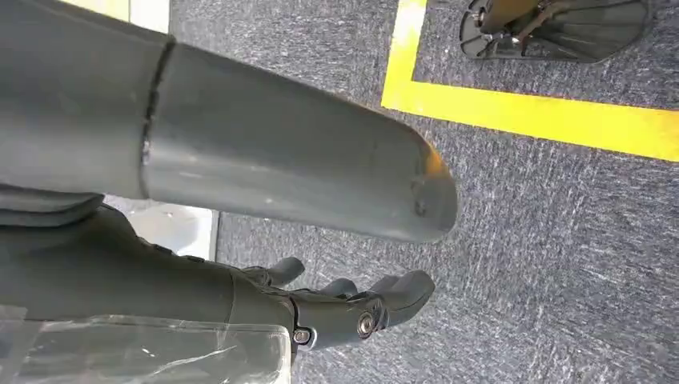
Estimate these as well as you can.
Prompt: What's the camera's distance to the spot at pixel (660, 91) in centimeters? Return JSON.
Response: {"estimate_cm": 42.8}

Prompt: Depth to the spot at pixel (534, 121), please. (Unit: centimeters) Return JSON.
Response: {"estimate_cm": 52.1}

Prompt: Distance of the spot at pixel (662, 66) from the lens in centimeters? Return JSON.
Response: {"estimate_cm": 42.3}

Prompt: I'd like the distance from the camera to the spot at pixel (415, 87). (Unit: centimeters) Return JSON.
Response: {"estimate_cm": 64.2}

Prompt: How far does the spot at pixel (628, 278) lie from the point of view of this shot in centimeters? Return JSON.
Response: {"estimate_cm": 47.1}

